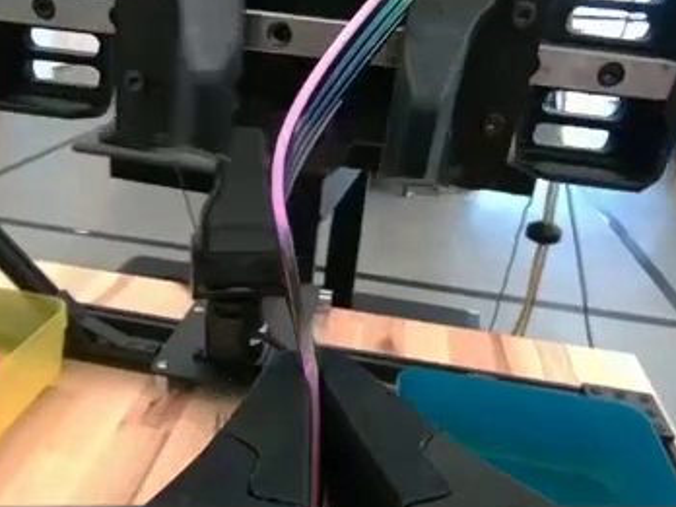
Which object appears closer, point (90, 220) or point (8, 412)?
point (8, 412)

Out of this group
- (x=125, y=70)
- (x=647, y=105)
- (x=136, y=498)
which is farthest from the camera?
(x=136, y=498)

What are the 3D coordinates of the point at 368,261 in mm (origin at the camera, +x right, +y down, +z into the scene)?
(123, 36, 2813)

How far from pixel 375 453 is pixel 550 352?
672 millimetres

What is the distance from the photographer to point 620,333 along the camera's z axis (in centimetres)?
255.5

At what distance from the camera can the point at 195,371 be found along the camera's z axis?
55.1cm

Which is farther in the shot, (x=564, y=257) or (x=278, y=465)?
(x=564, y=257)

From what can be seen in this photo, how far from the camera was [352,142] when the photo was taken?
186 millimetres

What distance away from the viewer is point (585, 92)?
0.547 ft

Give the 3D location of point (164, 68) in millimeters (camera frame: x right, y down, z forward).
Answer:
(-41, -44, 147)

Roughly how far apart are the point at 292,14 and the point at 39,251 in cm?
270.7

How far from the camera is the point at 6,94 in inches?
6.60

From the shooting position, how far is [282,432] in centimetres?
7.4

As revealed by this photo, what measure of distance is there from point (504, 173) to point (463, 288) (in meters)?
2.541

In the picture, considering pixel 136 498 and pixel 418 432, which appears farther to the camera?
pixel 136 498

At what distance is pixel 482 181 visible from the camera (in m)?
0.162

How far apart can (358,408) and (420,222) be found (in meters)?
3.261

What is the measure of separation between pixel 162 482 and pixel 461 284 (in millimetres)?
2329

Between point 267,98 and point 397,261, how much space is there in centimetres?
269.2

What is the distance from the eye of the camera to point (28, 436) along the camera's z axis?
1.553 feet

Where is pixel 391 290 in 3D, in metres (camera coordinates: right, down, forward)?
(0.206, 0.150, 2.579)

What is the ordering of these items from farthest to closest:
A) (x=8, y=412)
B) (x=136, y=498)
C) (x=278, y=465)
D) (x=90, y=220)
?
(x=90, y=220), (x=8, y=412), (x=136, y=498), (x=278, y=465)

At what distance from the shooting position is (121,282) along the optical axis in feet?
2.342
